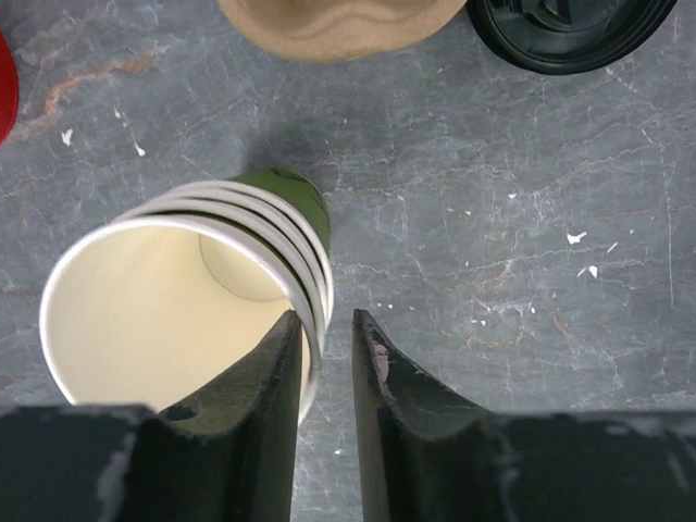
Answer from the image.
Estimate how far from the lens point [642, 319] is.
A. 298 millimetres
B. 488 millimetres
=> A. 298 millimetres
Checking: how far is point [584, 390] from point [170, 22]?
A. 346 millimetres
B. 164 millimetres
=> A. 346 millimetres
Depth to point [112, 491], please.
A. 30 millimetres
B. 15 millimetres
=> A. 30 millimetres
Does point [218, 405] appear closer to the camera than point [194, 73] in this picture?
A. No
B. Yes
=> B. Yes
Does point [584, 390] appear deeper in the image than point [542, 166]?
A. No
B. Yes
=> B. Yes
